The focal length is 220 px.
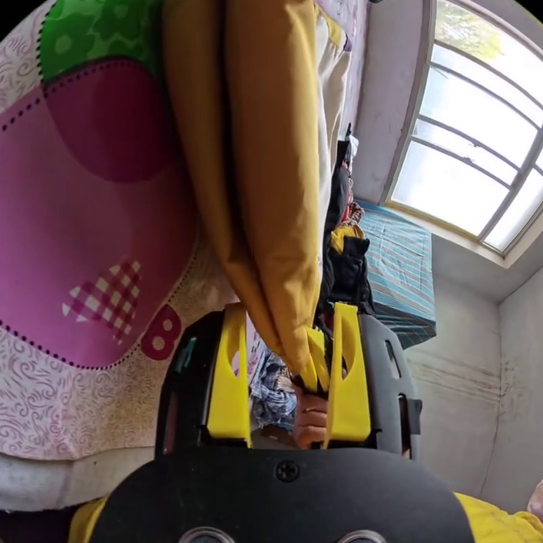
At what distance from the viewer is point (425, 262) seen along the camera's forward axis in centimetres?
274.7

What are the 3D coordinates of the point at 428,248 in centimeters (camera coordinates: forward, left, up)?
(297.2, -253.7, 47.2)

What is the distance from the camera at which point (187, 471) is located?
1.49 inches

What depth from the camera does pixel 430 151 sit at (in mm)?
2568

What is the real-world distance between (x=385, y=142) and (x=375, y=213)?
1185 mm

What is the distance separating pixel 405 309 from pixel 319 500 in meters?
2.604

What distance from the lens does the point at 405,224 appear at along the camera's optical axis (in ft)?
10.704

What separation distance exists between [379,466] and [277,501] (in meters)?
0.029

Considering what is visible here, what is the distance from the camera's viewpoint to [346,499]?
31 mm

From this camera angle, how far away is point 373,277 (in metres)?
2.363

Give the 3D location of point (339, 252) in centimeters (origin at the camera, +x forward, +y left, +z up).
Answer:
(139.1, -44.3, 13.5)

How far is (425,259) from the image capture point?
2792 mm

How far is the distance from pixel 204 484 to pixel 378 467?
46mm

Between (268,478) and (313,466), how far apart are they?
0.012m

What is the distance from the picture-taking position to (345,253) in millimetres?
1423

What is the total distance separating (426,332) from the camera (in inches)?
81.89

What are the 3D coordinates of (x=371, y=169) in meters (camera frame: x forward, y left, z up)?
(2.939, -1.480, 1.606)
